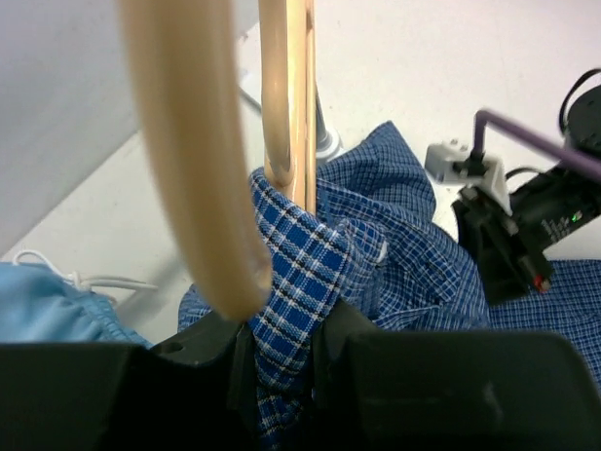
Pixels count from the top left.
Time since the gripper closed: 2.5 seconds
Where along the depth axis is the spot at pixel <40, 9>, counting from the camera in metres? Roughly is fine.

0.41

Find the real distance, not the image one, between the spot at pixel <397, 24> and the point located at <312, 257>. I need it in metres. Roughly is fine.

0.63

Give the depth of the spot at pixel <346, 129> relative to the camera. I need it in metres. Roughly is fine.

0.55

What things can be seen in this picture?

There is a dark blue and white cloth, a light blue fabric item with a white cord, long tan pieces, black gripper parts, and a black and grey device with a purple-grey bar by it, on a pale surface.

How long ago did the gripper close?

2.5 seconds ago

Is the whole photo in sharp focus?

No, the closest tan piece at the upper left is blurry, while the cloth in the middle is clearer.

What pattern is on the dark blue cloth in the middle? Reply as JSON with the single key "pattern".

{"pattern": "plaid"}

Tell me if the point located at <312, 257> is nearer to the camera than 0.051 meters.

Nope

